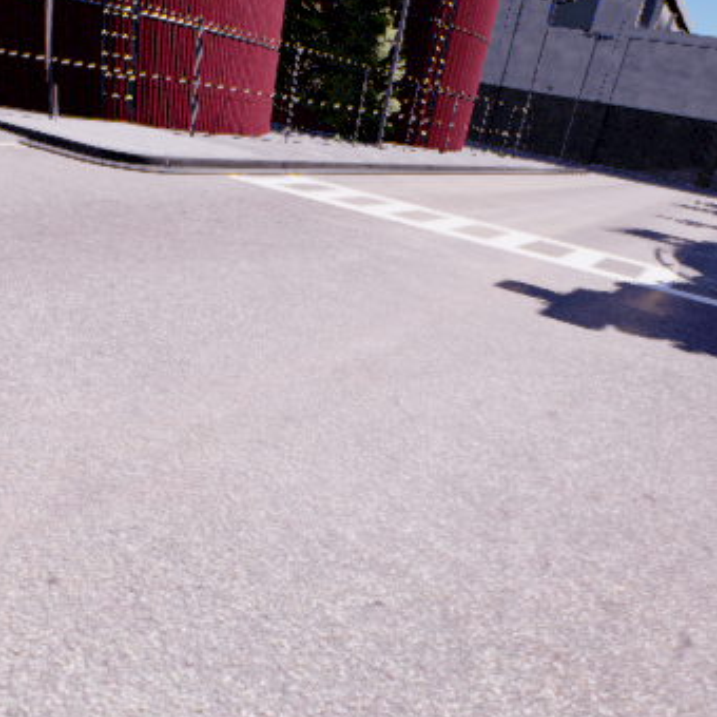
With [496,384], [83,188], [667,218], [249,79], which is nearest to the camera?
[496,384]

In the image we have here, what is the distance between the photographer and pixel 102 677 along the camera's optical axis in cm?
222

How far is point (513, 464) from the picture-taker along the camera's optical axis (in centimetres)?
450

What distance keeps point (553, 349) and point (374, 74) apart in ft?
97.9

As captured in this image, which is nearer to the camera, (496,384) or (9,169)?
(496,384)

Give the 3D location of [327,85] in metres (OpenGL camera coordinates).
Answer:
(-1.73, 14.01, -37.46)

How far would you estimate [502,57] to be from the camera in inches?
2646

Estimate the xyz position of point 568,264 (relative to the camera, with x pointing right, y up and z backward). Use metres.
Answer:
(3.71, 1.58, -12.61)

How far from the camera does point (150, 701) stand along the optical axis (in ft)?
7.14

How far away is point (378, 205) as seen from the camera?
1537 centimetres

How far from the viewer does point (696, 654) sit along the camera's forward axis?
119 inches

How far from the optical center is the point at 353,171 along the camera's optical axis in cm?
2076

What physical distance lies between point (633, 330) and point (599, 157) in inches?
2602

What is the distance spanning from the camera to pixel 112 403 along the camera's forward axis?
421 centimetres

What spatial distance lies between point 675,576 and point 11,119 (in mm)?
16752

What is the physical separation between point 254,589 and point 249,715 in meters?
0.67

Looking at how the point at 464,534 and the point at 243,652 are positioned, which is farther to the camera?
the point at 464,534

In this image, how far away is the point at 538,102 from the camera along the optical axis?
67.0 m

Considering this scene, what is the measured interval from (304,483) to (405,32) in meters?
38.0

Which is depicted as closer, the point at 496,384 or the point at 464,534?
the point at 464,534

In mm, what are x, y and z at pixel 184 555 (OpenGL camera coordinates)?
(-796, -906, -2947)

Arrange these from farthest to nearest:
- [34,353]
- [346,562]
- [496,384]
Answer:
[496,384] → [34,353] → [346,562]

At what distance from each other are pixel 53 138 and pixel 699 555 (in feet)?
47.2
